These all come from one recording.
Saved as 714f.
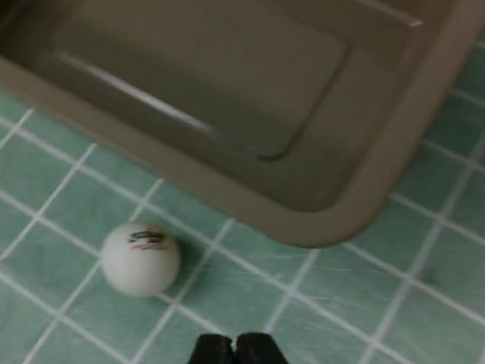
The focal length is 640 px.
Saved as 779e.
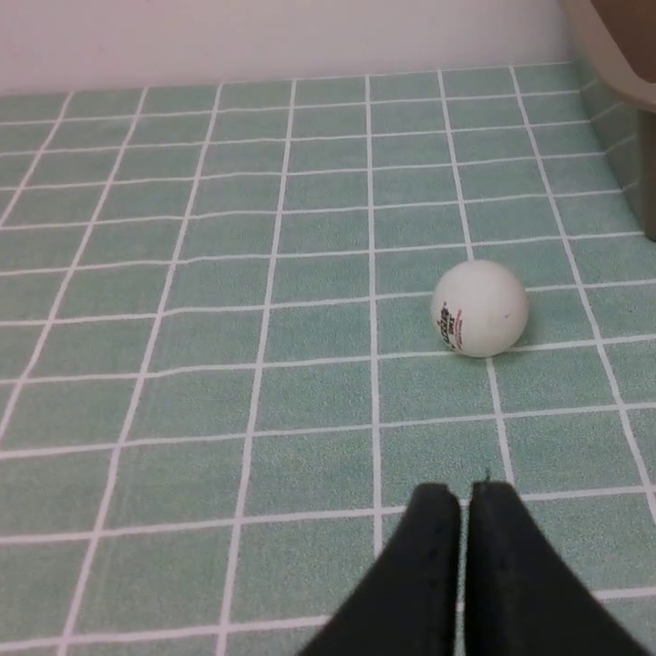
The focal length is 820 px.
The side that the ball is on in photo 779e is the right.
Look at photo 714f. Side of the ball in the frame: left.
